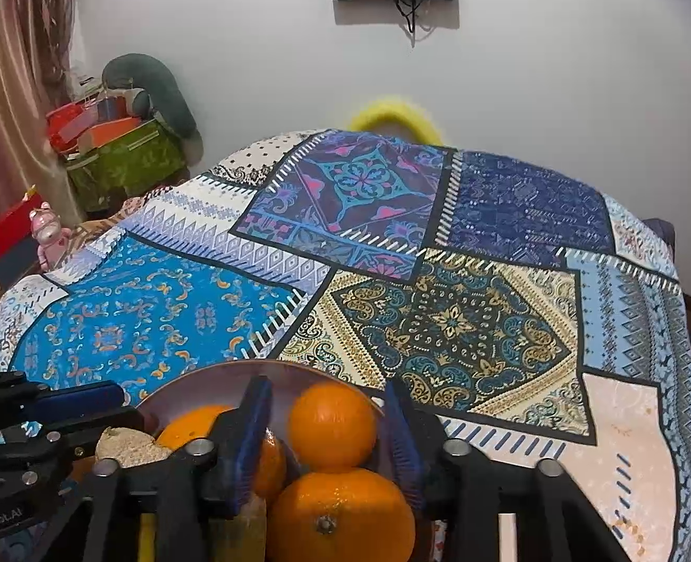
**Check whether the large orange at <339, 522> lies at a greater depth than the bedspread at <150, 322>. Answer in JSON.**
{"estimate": false}

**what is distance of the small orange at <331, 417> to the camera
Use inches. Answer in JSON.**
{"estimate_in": 5}

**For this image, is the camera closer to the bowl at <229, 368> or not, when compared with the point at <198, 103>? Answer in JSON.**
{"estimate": true}

